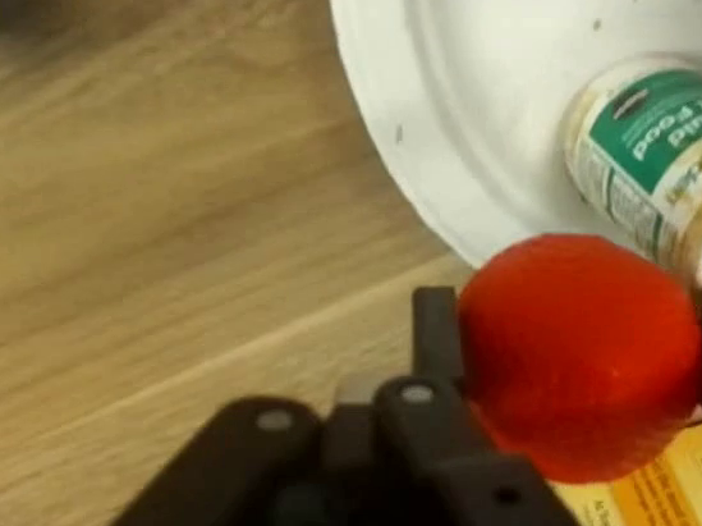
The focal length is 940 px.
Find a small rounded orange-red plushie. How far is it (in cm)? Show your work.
Pixel: (582, 342)
Opposite edges: (572, 235), (596, 480)
Size in the image = √((596 − 572)² + (480 − 235)²) = 246 px
Physical size ≈ 4.1 cm
Depth = focal length × physical size ÷ size in the image = 940 × 4.1 ÷ 246 = 15.7 cm
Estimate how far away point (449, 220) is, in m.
0.224
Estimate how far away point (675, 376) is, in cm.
14.8
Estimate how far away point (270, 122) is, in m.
0.231
